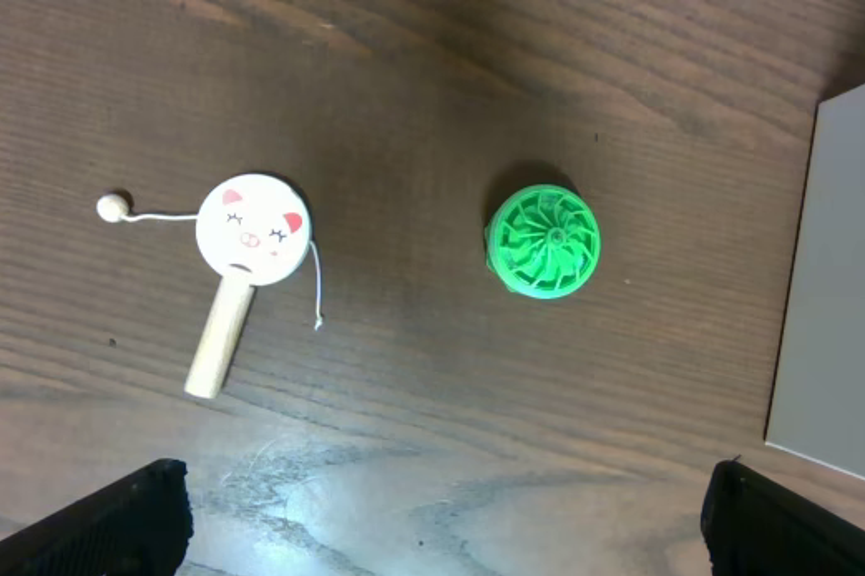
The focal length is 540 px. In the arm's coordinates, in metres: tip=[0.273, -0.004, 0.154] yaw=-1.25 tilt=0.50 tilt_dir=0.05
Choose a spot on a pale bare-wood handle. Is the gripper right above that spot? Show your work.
Pale bare-wood handle: pixel (233, 296)
Spot straight below the gripper: (386, 379)
Offset right in the picture ~ -0.069 m
Offset up in the picture ~ 0.039 m
Picture right, in the arm's axes = (cos(yaw), sin(yaw)) = (cos(-1.25), sin(-1.25)) = (0.315, -0.949)
Picture up, in the arm's axes = (-sin(yaw), cos(yaw)) = (0.949, 0.315)
Move = offset right * picture right + offset up * picture up = -0.069 * (0.315, -0.949) + 0.039 * (0.949, 0.315) = (0.015, 0.078) m
Target = tip + move = (0.273, -0.004) + (0.015, 0.078) = (0.288, 0.074) m
Length of the move = sqrt(0.015**2 + 0.078**2) = 0.079 m
Lined up (within 0.02 m)? 0.079 >= 0.02, so no
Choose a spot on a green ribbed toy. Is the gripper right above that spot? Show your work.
Green ribbed toy: pixel (543, 234)
Spot straight below the gripper: (386, 379)
Offset right in the picture ~ 0.068 m
Offset up in the picture ~ 0.067 m
Picture right, in the arm's axes = (cos(yaw), sin(yaw)) = (cos(-1.25), sin(-1.25)) = (0.315, -0.949)
Picture up, in the arm's axes = (-sin(yaw), cos(yaw)) = (0.949, 0.315)
Move = offset right * picture right + offset up * picture up = 0.068 * (0.315, -0.949) + 0.067 * (0.949, 0.315) = (0.085, -0.043) m
Target = tip + move = (0.273, -0.004) + (0.085, -0.043) = (0.358, -0.047) m
Length of the move = sqrt(0.085**2 + (-0.043)**2) = 0.095 m
Lined up (within 0.02 m)? 0.095 >= 0.02, so no
